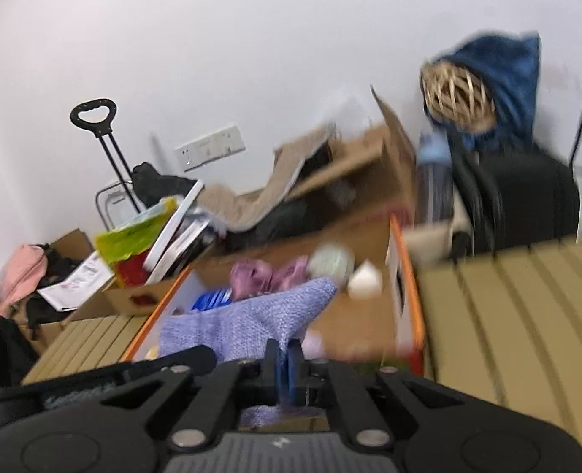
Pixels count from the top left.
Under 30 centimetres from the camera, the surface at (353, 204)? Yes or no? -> no
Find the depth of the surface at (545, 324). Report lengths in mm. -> 233 millimetres
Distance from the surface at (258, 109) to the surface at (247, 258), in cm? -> 61.9 centimetres
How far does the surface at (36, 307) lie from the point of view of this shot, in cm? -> 73.8 centimetres
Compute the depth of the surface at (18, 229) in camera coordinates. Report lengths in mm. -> 1373 millimetres
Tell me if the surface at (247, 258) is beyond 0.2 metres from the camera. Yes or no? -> yes
